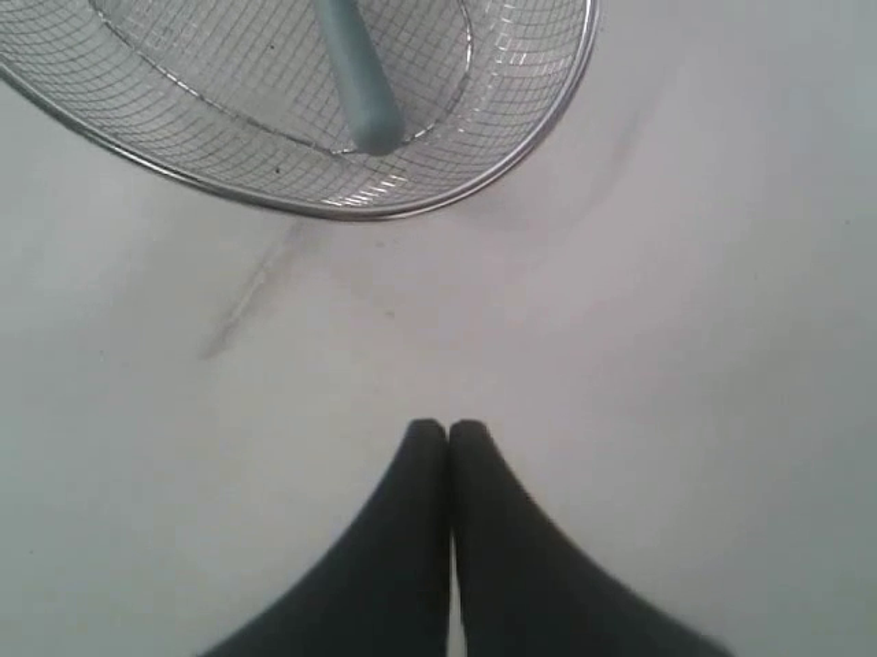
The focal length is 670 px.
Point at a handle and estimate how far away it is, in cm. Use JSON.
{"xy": [376, 123], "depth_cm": 28.4}
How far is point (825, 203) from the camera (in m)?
0.334
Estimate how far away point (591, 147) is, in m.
0.334
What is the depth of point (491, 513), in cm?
8.4
